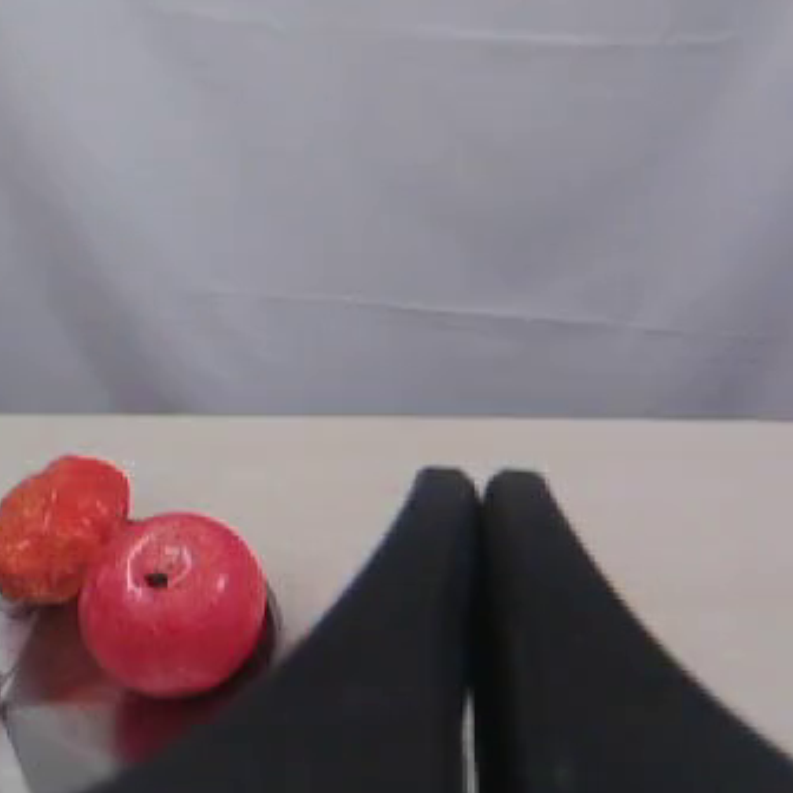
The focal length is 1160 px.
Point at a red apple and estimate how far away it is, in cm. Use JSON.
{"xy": [175, 586], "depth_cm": 51.1}
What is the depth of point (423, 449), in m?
0.72
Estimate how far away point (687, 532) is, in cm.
62.4
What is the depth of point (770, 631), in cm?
54.8
